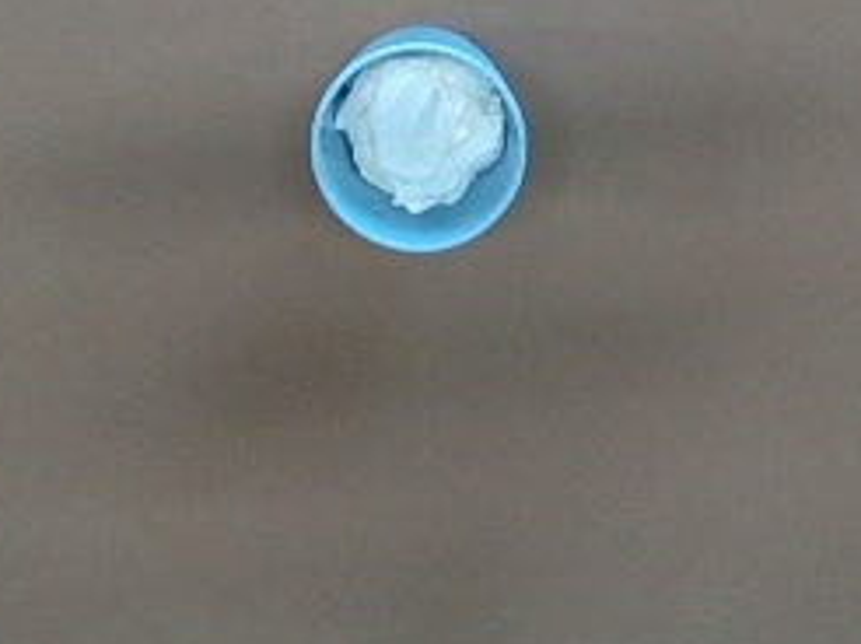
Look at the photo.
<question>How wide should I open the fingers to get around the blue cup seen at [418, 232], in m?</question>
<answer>roughly 0.085 m</answer>
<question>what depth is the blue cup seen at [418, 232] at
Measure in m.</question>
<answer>roughly 0.527 m</answer>
